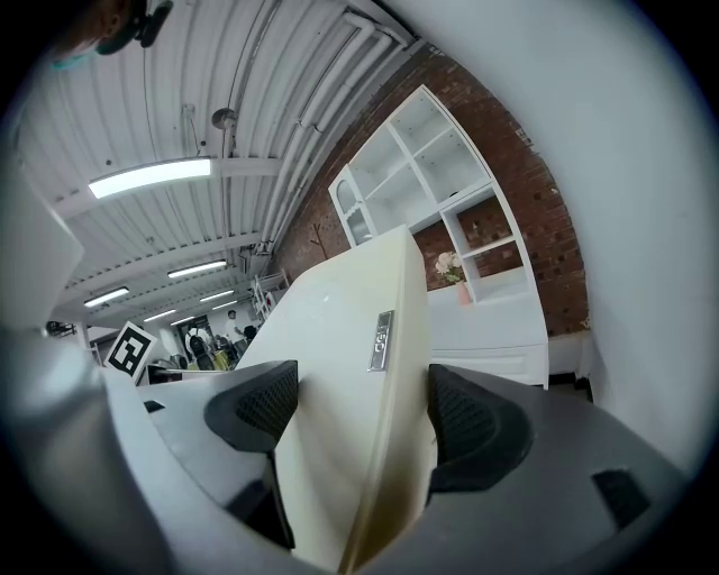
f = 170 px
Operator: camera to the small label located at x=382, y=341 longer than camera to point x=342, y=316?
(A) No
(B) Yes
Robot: (A)
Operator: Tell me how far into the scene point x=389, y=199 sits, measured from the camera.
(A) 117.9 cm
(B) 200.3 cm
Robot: (A)
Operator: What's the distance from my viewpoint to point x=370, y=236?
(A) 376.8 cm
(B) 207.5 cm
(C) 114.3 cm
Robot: (C)
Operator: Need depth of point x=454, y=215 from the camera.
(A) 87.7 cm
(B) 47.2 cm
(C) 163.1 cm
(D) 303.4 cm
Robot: (A)
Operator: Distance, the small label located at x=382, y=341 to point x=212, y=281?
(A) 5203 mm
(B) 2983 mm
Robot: (A)
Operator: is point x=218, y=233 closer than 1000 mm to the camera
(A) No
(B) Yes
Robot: (A)
